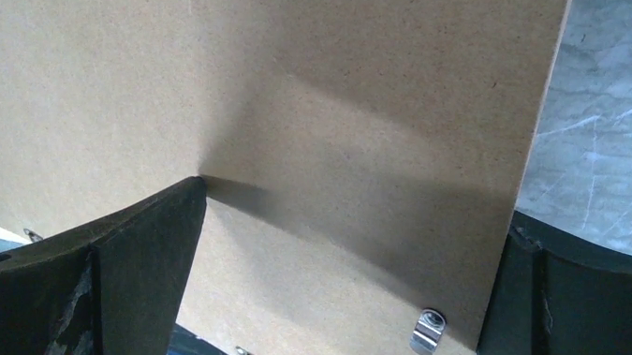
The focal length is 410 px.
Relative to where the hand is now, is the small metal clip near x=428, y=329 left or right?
Right, as far as I can tell.
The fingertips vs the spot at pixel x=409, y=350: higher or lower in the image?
In the image, the fingertips appear higher than the spot at pixel x=409, y=350.
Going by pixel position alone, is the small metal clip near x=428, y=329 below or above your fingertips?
The small metal clip near x=428, y=329 appears below the fingertips in the picture.
